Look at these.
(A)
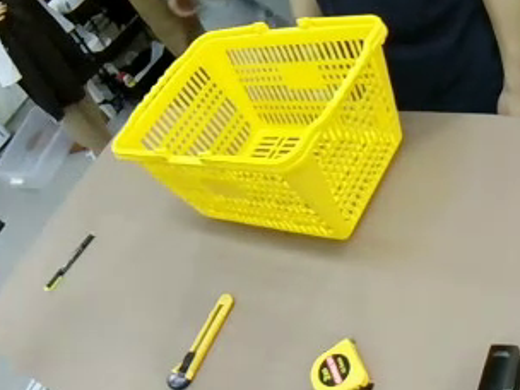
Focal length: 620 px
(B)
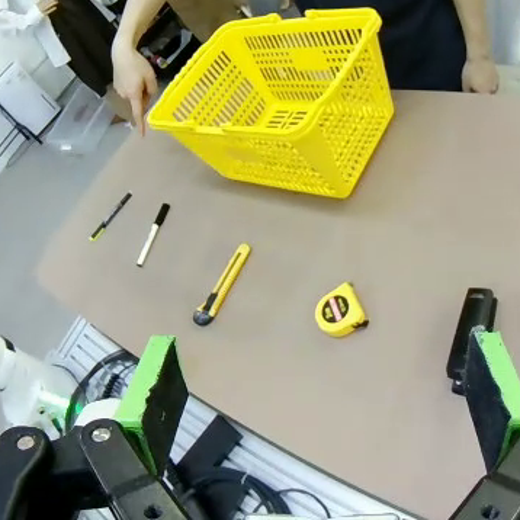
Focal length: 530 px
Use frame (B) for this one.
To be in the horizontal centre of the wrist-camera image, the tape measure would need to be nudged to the left.
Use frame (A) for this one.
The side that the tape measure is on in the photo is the right.
